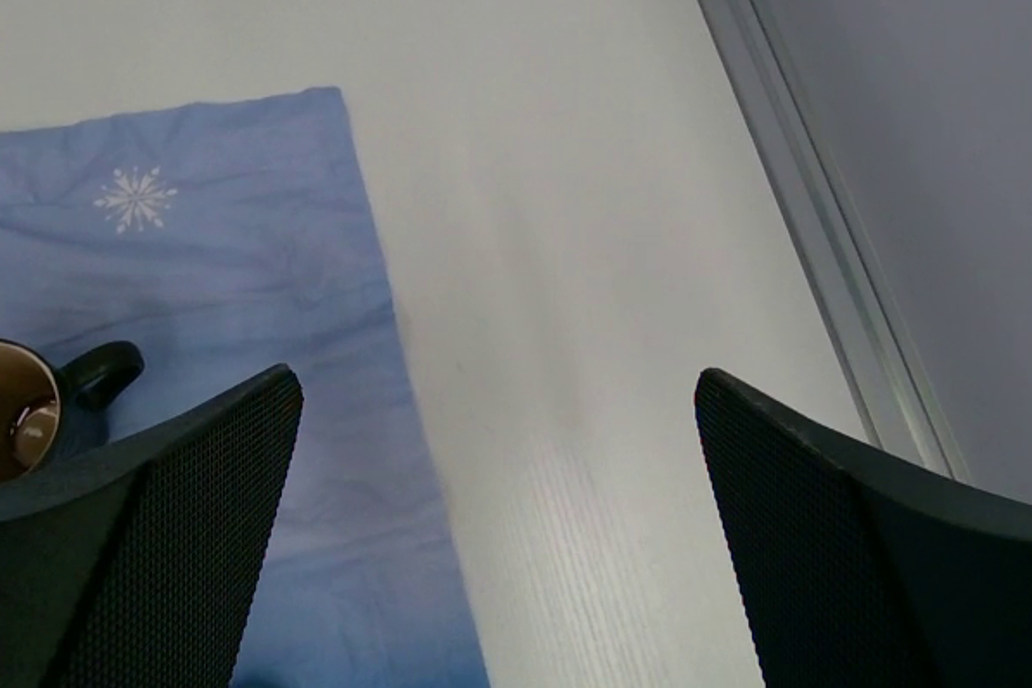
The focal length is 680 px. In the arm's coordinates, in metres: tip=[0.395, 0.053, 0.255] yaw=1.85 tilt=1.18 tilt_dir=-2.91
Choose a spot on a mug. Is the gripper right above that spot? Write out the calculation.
Mug: pixel (25, 412)
Going straight down, the gripper lands at: (444, 464)
Gap right in the picture ≈ -0.212 m
Gap up in the picture ≈ 0.019 m
Picture right, in the arm's axes = (cos(yaw), sin(yaw)) = (cos(1.85), sin(1.85)) = (-0.276, 0.961)
Picture up, in the arm's axes = (-sin(yaw), cos(yaw)) = (-0.961, -0.276)
Move = gap right · picture right + gap up · picture up = -0.212 · (-0.276, 0.961) + 0.019 · (-0.961, -0.276) = (0.040, -0.209) m
New position = tip + move = (0.395, 0.053) + (0.040, -0.209) = (0.435, -0.156) m
Distance to move = √(0.040² + (-0.209)²) = 0.213 m
Lined up (within 0.02 m)? 0.213 ≥ 0.02, so no
